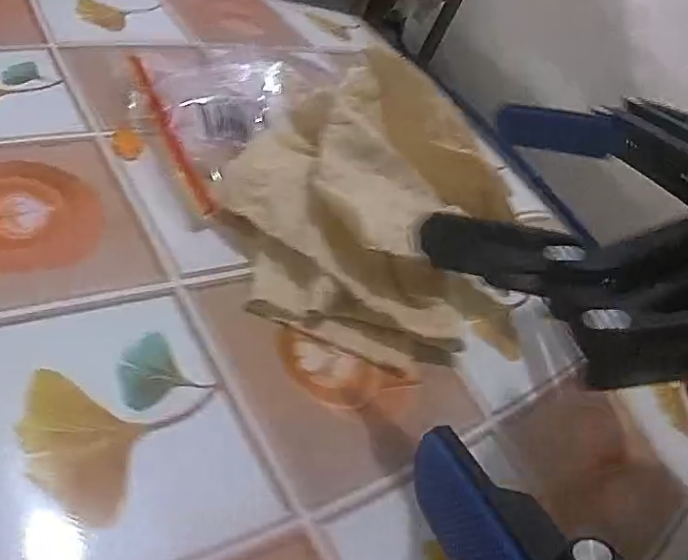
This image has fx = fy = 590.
(1) Depth to the point at (617,13), please. Round it.
Solution: 139 cm.
(2) Depth to the point at (523,393), please. Round it.
Solution: 26 cm.
(3) Depth to the point at (454,368), please. Round it.
Solution: 25 cm.
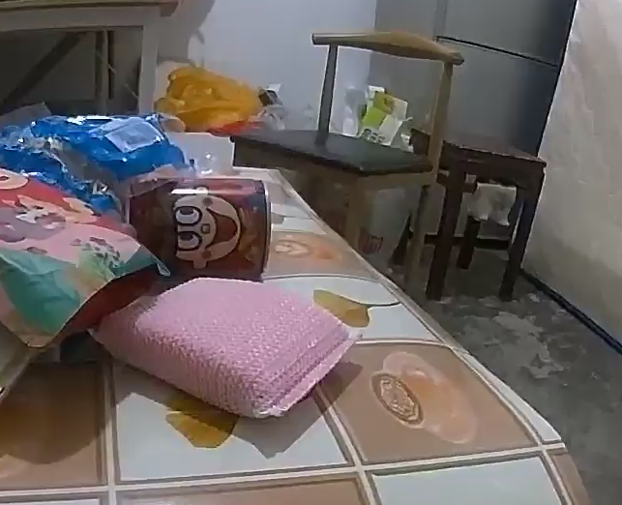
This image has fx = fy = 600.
(4) Depth to the point at (607,36), please. Round it.
Solution: 173 cm.
(5) Depth to the point at (182,377), please. Round it.
Solution: 26 cm.
(6) Depth to the point at (414,163), please. Round it.
Solution: 142 cm.
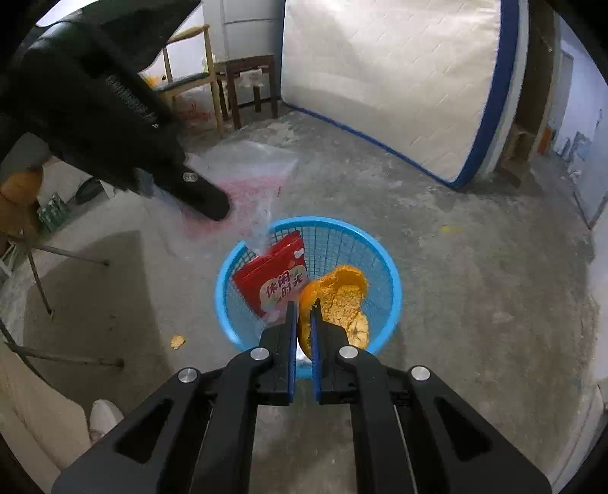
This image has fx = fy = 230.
(7) Depth to the point at (452,256), please. Round it.
Solution: 58 cm.
(8) Depth to the point at (331,115), please. Round it.
Solution: 119 cm.
(9) Depth to the point at (148,377), please. Round it.
Solution: 40 cm.
